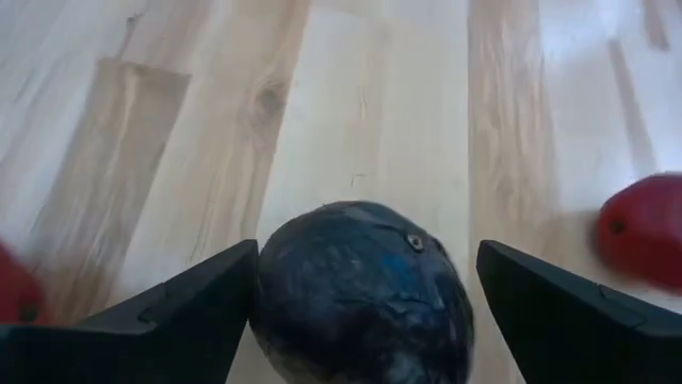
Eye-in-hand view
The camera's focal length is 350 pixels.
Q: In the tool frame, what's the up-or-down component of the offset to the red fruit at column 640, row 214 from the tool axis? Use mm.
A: 4 millimeters up
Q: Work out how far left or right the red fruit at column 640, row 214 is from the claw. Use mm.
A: 103 millimeters right
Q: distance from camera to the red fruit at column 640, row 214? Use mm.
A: ~130 millimeters
